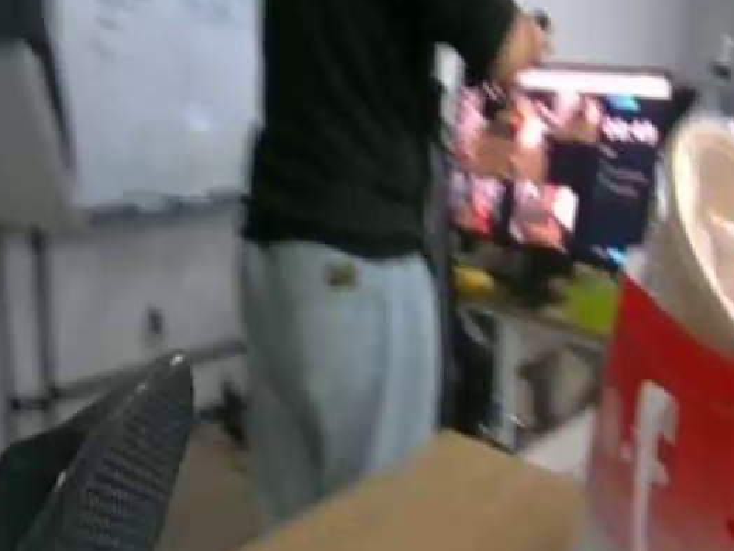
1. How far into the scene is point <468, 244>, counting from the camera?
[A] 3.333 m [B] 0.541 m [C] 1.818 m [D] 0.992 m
[C] 1.818 m
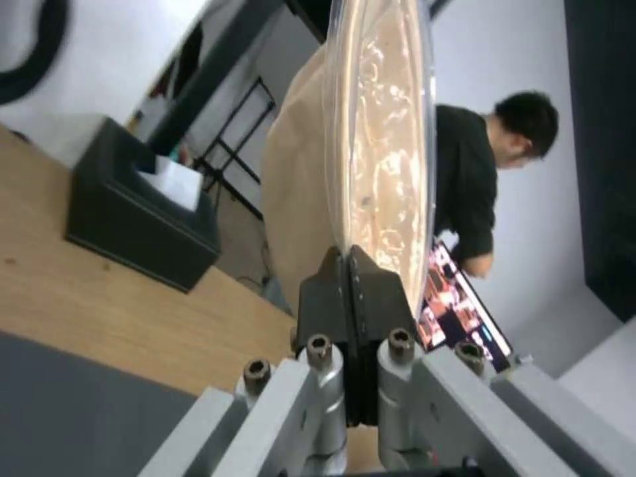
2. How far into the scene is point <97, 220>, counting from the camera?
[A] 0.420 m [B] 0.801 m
[A] 0.420 m
